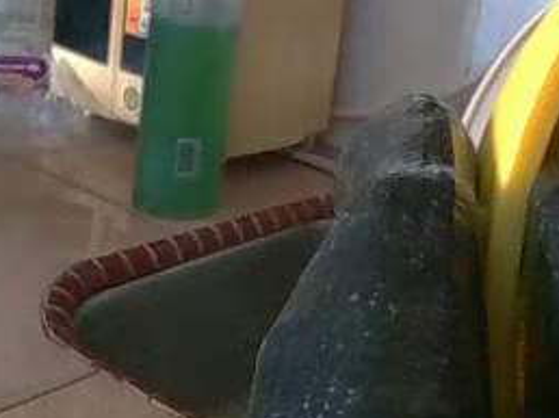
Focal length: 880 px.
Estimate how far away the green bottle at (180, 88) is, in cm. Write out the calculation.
True span ≈ 5.5 cm
Opposite edges: (144, 85), (231, 94)
Span in pixels = √((231 - 144)² + (94 - 85)²) = 87 px
Distance from the camera = focal length · true span / span in pixels = 880 · 5.5 / 87 = 55.6 cm
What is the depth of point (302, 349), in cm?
6.0
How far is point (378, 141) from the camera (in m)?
0.081
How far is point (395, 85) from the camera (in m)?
0.765
